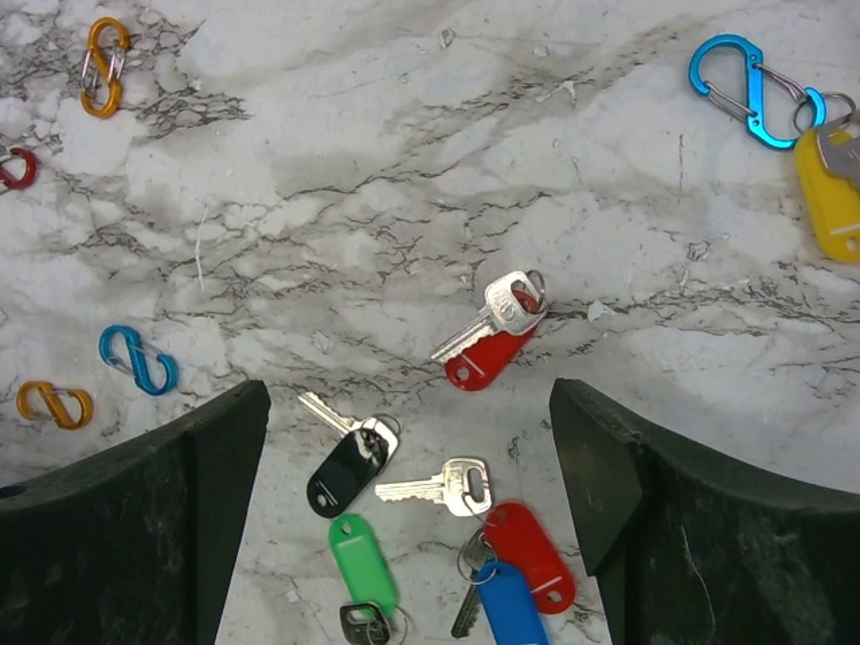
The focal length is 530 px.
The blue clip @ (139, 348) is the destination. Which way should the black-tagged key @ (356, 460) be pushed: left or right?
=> Left.
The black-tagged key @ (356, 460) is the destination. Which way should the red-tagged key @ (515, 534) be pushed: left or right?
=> Left.
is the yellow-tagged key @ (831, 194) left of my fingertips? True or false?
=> False.
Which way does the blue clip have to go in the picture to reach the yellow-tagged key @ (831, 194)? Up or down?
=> Up.
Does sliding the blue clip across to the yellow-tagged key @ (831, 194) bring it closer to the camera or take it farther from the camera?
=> Closer.
